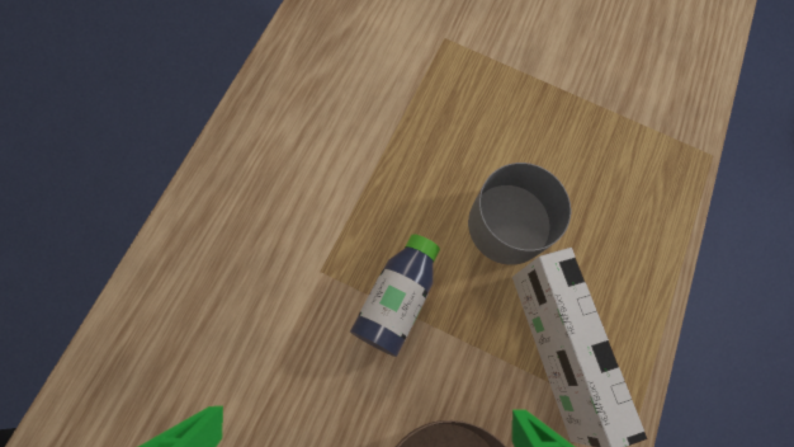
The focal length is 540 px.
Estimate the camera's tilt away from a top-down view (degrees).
17
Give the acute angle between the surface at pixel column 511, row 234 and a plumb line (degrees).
90
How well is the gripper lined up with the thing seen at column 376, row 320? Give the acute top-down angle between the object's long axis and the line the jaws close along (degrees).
64
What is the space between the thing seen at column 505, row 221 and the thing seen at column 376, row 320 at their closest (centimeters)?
3.8
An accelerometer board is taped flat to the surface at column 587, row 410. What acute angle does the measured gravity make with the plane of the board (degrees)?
0
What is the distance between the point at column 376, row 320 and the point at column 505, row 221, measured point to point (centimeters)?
16.4
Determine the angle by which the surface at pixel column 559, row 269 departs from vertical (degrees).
90
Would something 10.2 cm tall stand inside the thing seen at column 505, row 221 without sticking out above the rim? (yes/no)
no
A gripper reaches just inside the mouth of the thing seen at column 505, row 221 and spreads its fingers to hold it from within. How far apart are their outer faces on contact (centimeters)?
8.0
